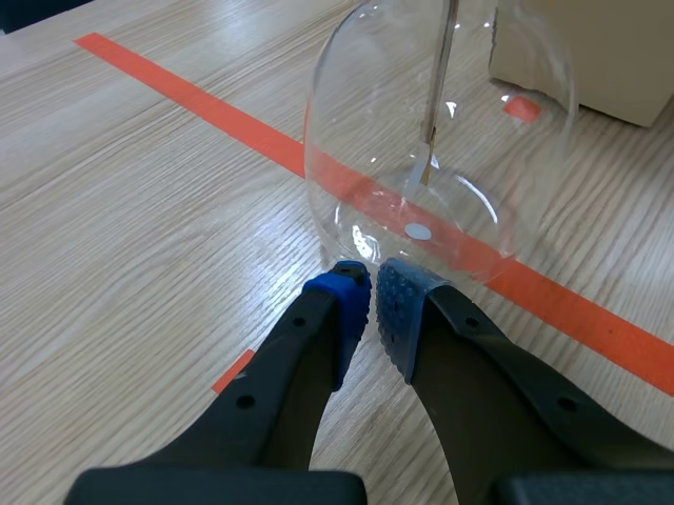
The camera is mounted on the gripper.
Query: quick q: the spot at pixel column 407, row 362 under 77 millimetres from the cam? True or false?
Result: False
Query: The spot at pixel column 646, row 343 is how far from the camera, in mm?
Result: 152 millimetres
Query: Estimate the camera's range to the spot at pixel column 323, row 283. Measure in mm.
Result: 129 millimetres
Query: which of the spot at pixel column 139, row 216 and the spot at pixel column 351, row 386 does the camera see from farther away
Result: The spot at pixel column 139, row 216
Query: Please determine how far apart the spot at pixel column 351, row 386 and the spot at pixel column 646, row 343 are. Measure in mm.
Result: 111 millimetres
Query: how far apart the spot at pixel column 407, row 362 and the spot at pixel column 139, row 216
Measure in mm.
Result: 151 millimetres
